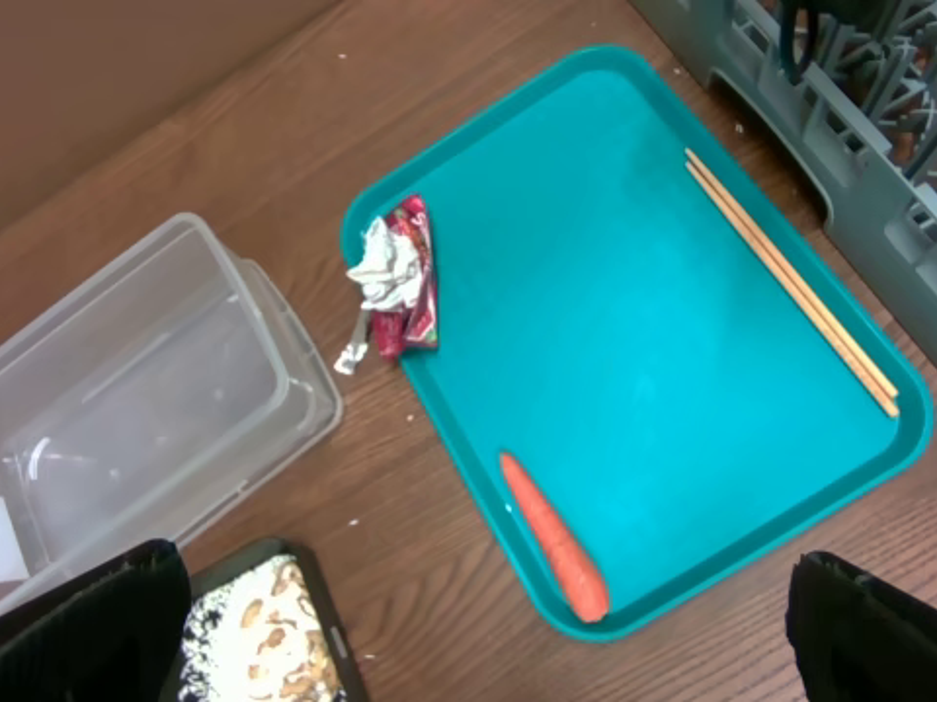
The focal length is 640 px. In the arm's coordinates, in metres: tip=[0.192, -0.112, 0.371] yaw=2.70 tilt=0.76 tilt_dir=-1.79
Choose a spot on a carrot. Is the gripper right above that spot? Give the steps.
Carrot: pixel (576, 574)
Going straight down, the gripper lands at: (599, 543)
Gap right in the picture ~ -0.015 m
Gap up in the picture ~ -0.020 m
Picture right, in the arm's axes = (cos(yaw), sin(yaw)) = (cos(2.70), sin(2.70)) = (-0.904, 0.427)
Picture up, in the arm's axes = (-sin(yaw), cos(yaw)) = (-0.427, -0.904)
Move = gap right * picture right + gap up * picture up = -0.015 * (-0.904, 0.427) + (-0.020) * (-0.427, -0.904) = (0.022, 0.012) m
Target = tip + move = (0.192, -0.112) + (0.022, 0.012) = (0.214, -0.100) m
Length of the move = sqrt(0.022**2 + 0.012**2) = 0.025 m
Lined up (within 0.02 m)? 0.025 >= 0.02, so no
